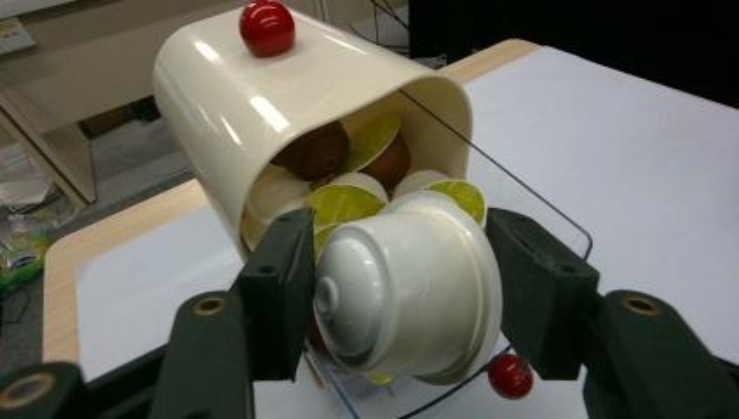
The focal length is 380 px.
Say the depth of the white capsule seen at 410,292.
8.0cm
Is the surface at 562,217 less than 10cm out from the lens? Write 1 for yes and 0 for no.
0
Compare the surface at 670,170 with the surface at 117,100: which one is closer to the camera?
The surface at 670,170
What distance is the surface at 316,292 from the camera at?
9.5cm
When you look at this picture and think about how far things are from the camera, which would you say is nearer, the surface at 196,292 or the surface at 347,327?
The surface at 347,327
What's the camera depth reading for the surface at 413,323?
8.0cm
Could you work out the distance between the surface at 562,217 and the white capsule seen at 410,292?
11.5cm
